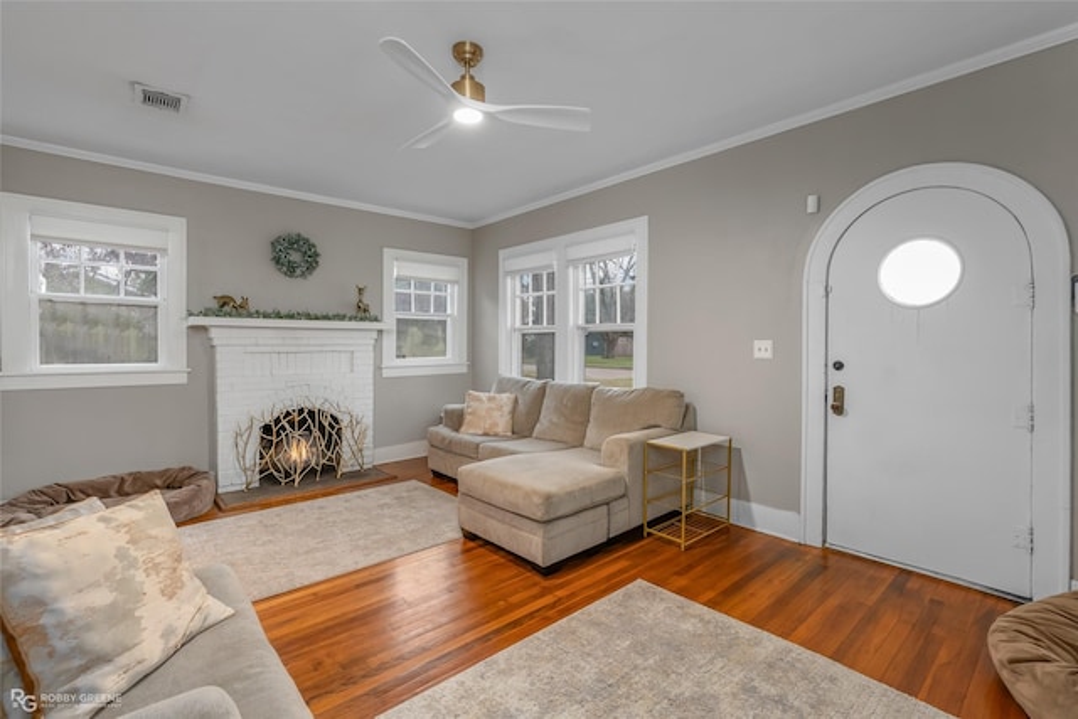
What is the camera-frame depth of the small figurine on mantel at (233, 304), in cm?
427.3
